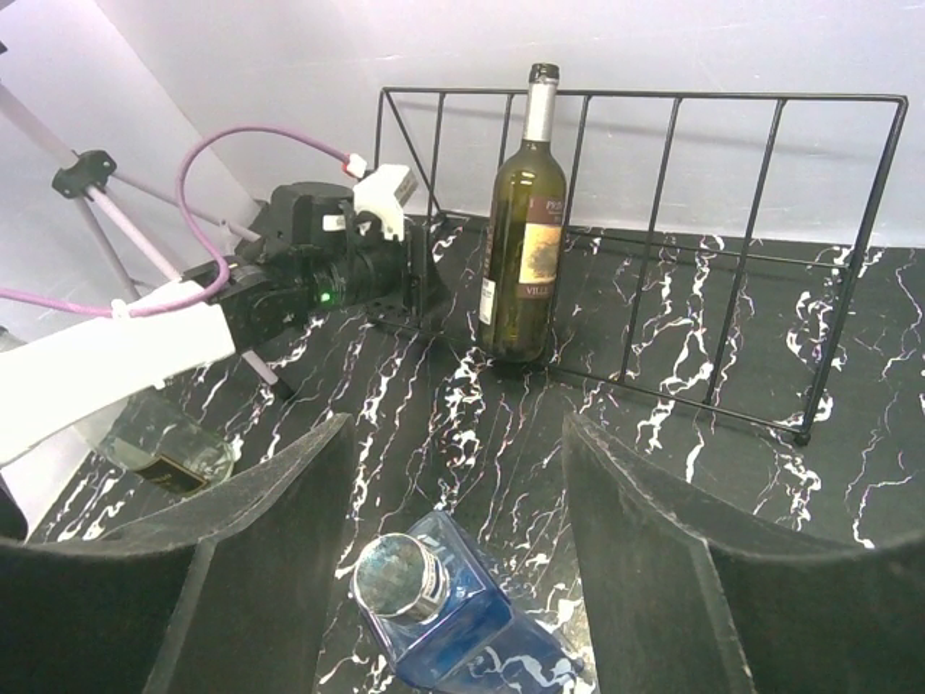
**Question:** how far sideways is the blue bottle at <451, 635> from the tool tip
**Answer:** left by 0.4cm

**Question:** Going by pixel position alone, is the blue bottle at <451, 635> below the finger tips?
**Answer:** yes

